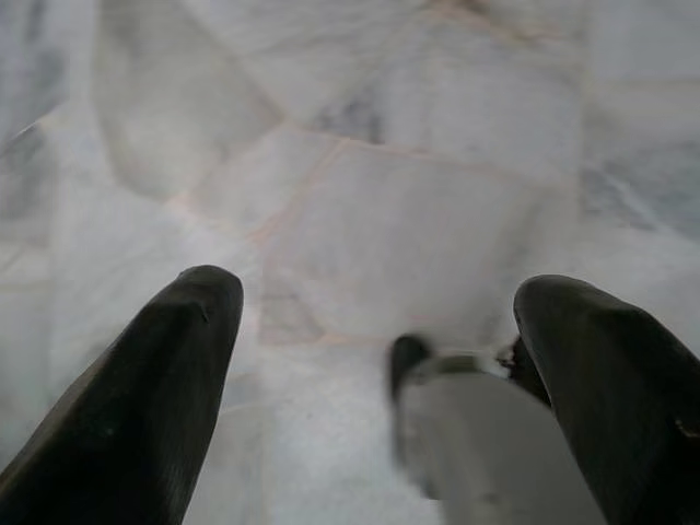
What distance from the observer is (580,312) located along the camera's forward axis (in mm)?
79

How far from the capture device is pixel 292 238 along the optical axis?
0.664 m

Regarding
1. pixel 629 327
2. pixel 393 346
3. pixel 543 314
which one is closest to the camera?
pixel 629 327

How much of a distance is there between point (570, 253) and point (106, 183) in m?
0.711

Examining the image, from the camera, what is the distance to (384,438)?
65.5 centimetres

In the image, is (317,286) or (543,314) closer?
(543,314)

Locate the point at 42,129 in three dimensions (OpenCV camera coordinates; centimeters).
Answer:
(-50.1, -21.3, 70.8)

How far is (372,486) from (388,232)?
0.375m

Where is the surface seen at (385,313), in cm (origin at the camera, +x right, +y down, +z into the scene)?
(4.5, 7.5, 65.7)

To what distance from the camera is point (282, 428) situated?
26.10 inches

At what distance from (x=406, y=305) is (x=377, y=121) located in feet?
0.906

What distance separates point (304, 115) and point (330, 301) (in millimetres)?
282

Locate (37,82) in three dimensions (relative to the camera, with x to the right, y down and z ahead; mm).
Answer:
(-524, -297, 730)

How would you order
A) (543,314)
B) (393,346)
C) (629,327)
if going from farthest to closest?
(393,346) > (543,314) > (629,327)

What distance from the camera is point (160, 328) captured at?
6.8 centimetres

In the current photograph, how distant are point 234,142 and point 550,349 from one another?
2.160ft

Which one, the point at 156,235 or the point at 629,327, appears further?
the point at 156,235

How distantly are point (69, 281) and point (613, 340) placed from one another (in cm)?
78.6

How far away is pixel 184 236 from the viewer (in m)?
0.672

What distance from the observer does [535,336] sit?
9.5cm

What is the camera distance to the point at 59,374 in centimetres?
69.8

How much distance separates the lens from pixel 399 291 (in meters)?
0.657
